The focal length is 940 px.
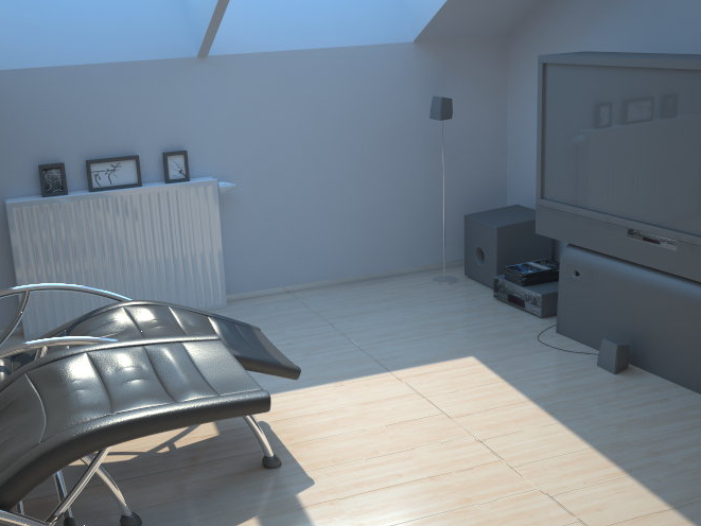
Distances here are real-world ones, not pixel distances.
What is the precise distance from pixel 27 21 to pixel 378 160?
7.41 ft

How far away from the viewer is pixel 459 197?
6326 millimetres

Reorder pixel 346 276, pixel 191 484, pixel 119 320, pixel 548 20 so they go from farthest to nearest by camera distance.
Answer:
pixel 346 276 > pixel 548 20 > pixel 119 320 > pixel 191 484

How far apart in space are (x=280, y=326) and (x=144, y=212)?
1025mm

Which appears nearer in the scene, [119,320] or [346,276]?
[119,320]

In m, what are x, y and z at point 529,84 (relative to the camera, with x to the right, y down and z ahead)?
(1.13, -1.13, 6.03)

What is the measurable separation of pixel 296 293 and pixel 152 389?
3241 millimetres

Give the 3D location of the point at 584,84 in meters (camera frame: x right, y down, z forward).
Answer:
(1.15, -0.88, 4.68)

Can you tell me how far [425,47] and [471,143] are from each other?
72 centimetres

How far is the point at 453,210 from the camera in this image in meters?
6.33

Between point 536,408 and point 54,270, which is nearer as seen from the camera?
point 536,408

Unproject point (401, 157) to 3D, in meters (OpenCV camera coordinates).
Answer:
(0.33, -0.68, 6.09)

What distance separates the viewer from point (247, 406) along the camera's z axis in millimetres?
2620

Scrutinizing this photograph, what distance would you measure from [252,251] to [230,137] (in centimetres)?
73

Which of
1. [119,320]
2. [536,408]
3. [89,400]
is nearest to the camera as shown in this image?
[89,400]

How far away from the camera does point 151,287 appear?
5514 millimetres

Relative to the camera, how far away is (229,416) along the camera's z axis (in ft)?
8.53

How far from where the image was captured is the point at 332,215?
236 inches

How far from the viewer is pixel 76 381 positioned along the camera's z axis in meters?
2.83

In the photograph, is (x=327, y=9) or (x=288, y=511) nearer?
(x=288, y=511)

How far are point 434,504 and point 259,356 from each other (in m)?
0.88

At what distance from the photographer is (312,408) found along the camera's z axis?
167 inches

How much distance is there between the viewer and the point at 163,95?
5.41m
